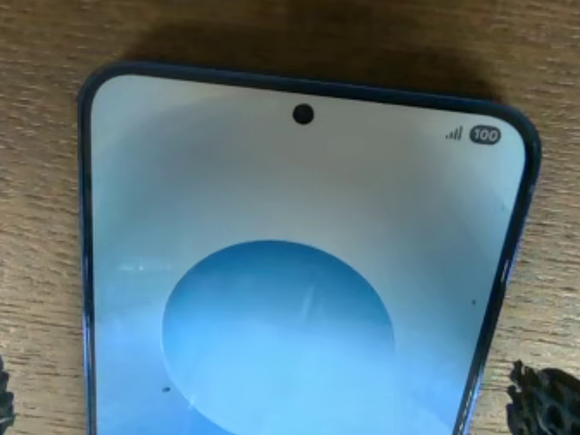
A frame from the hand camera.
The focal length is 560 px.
Tool tip moves 3 cm along its heading. Still short of the phone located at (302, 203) afterwards? Answer: no
